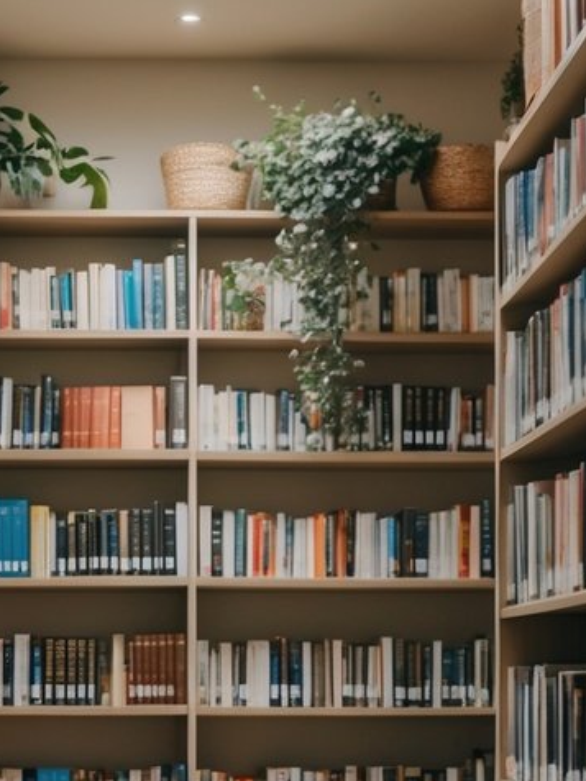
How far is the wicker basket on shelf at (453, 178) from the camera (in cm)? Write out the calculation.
Edges: (419, 182), (495, 182)
Real size ≈ 21.9 cm
Size in pixels = 495 − 419 = 76 px
Focal length ≈ 1700 px
Depth = focal length × real size ÷ size in pixels = 1700 × 21.9 ÷ 76 = 489.9 cm
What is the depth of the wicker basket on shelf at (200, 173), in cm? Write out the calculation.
Edges: (161, 177), (251, 177)
Real size ≈ 25.9 cm
Size in pixels = 251 − 161 = 90 px
Depth = focal length × real size ÷ size in pixels = 1700 × 25.9 ÷ 90 = 489.2 cm
